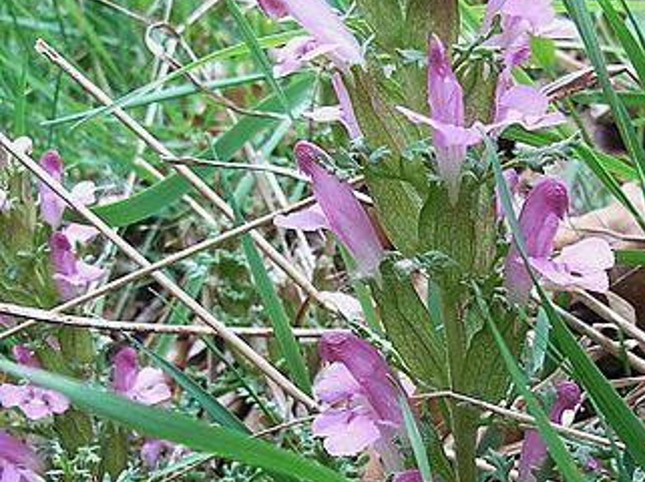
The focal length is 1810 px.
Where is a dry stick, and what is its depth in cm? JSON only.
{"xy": [175, 165], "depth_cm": 36.4}
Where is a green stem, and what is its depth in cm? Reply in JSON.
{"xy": [455, 380], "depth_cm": 29.5}
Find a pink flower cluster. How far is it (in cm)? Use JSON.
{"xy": [356, 229], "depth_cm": 29.5}
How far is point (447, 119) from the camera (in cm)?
27.6
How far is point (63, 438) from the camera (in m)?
0.338
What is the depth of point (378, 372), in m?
0.291
